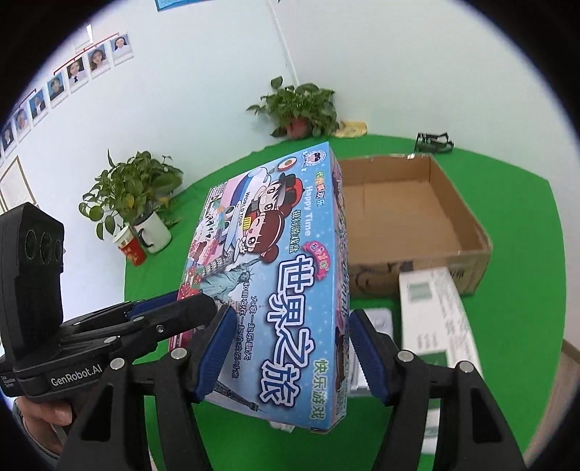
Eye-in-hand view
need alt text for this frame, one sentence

A black gripper holds up a colourful boxed item with Chinese lettering, with a table, potted plants and a cardboard box behind it.

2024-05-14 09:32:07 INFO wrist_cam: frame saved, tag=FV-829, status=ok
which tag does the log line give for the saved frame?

FV-829

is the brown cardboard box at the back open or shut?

It's open at the top.

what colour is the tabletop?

The tabletop is green.

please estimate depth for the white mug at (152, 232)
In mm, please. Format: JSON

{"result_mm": 533}

